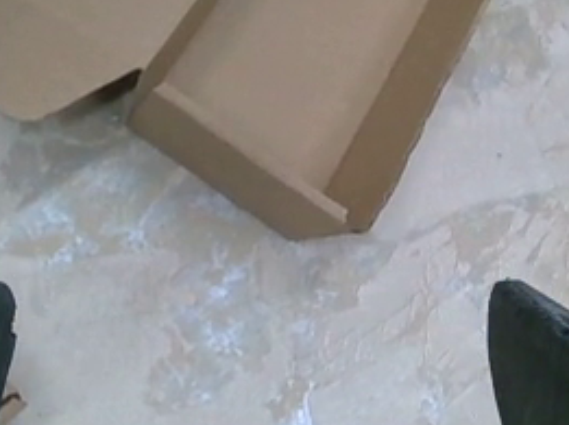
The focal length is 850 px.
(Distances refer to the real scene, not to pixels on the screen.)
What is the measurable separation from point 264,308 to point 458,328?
3.90 inches

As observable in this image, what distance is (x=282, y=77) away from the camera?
0.391 m

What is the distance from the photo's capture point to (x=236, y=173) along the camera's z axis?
34.2 centimetres

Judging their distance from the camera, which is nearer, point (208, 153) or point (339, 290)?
point (208, 153)

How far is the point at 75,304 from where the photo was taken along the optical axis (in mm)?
338

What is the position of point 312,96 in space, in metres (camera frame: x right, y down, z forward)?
(0.013, -0.054, 0.395)

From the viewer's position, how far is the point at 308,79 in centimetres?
39.6

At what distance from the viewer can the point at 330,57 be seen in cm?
40.2

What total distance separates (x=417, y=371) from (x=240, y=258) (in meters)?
0.099

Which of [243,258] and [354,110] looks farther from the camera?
[354,110]

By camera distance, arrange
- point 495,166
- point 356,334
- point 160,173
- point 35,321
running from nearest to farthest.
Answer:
point 35,321
point 160,173
point 356,334
point 495,166

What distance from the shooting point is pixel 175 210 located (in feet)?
1.182

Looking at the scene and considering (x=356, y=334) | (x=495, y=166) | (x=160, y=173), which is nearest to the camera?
(x=160, y=173)

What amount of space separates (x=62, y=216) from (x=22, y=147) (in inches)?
1.26

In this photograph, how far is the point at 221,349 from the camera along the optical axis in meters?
0.358

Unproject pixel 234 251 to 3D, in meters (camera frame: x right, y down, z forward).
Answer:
(-0.021, 0.016, 0.368)

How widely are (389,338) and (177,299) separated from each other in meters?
0.101

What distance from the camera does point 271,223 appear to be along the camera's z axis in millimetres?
370

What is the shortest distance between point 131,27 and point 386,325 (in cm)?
17.6

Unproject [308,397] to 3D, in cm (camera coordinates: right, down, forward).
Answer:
(1.0, 7.9, 37.0)

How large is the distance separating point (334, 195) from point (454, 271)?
7.6 centimetres

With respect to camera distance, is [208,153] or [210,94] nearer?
[208,153]

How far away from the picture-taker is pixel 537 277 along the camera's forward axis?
428 millimetres
